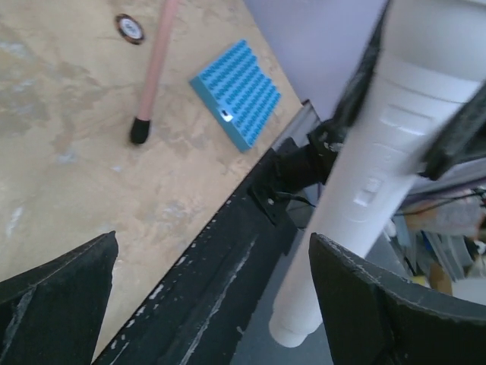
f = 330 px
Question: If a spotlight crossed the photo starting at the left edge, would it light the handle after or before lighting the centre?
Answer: After

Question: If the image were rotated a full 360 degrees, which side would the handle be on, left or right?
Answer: Right

